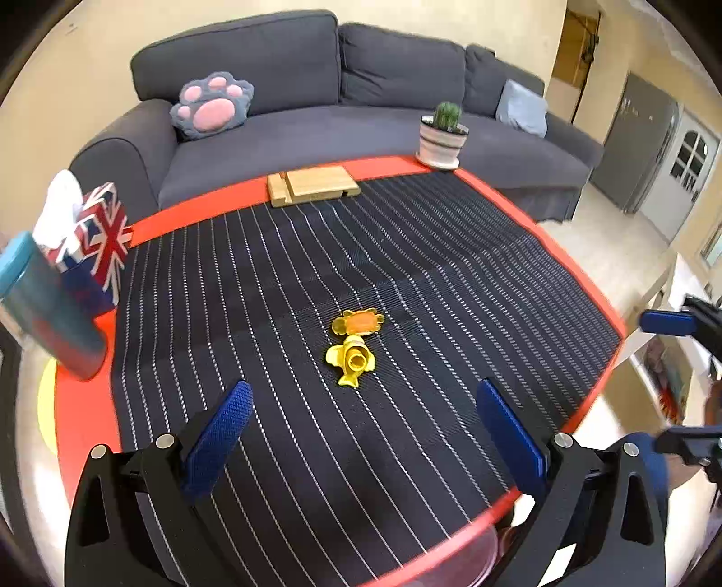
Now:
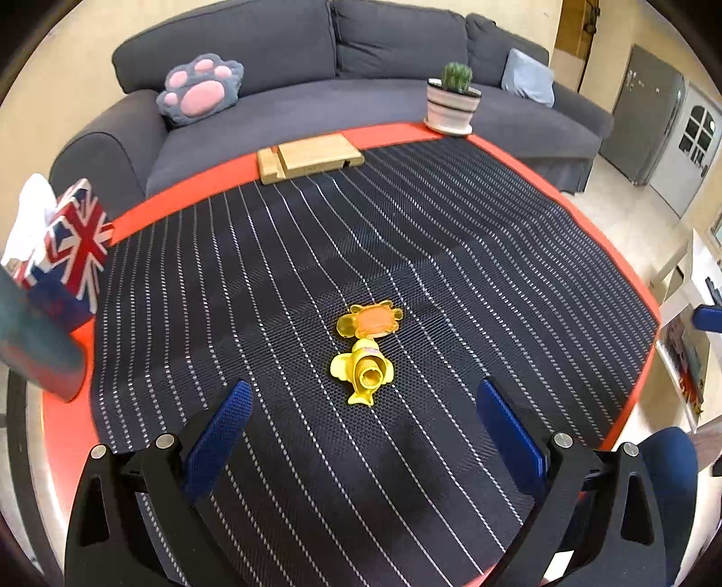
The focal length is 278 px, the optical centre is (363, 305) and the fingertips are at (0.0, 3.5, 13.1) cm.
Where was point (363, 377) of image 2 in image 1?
[351, 362]
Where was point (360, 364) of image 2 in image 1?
[349, 352]
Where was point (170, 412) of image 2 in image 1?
[192, 391]
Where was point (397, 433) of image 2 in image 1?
[377, 410]
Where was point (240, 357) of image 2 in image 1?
[253, 346]
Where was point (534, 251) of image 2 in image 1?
[501, 274]
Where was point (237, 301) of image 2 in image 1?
[251, 303]
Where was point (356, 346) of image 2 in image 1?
[346, 340]
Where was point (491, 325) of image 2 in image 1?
[457, 332]
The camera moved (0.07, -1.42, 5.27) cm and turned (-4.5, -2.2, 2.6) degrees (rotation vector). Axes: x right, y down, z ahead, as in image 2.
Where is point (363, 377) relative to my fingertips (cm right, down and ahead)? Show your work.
Match in image 1: (351, 362)
Lens distortion: small
Corrected for the turn = (351, 362) rotated by (4.5, 2.2, -2.6) degrees = (364, 340)
Parallax in y = 340 - 377 = -37 px
Pixels from centre = 340 - 305 = 35 px
Depth = (focal length · move down - pixels from centre · move ahead) / parallax = (278 · (-1.42) - 35 · 5.27) / (-37) = (-394.76 - 184.45) / (-37) = -579.21 / (-37) = 15.7 cm
Right of the camera = (x - centre x) · depth / focal length = (363 - 363) · 15.7 / 278 = 0.0 cm
Down from the camera = (y - centre y) · depth / focal length = (377 - 305) · 15.7 / 278 = 4.1 cm
From the fingertips = (right, down, depth) - fingertips = (0.0, 4.1, 15.7) - (0.0, 3.5, 13.1) = (0.0, 0.6, 2.6) cm
Between the fingers? no
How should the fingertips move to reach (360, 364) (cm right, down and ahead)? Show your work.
Match in image 1: (349, 352)
Lens distortion: small
Corrected for the turn = (349, 352) rotated by (4.5, 2.2, -2.6) degrees = (361, 330)
Parallax in y = 330 - 364 = -34 px
Pixels from centre = 330 - 305 = 25 px
Depth = (focal length · move down - pixels from centre · move ahead) / parallax = (278 · (-1.42) - 25 · 5.27) / (-34) = (-394.76 - 131.75) / (-34) = -526.51 / (-34) = 15.5 cm
Right of the camera = (x - centre x) · depth / focal length = (360 - 363) · 15.5 / 278 = -0.2 cm
Down from the camera = (y - centre y) · depth / focal length = (364 - 305) · 15.5 / 278 = 3.3 cm
From the fingertips = (right, down, depth) - fingertips = (-0.2, 3.3, 15.5) - (0.0, 3.5, 13.1) = (-0.2, -0.2, 2.4) cm
Between the fingers? no
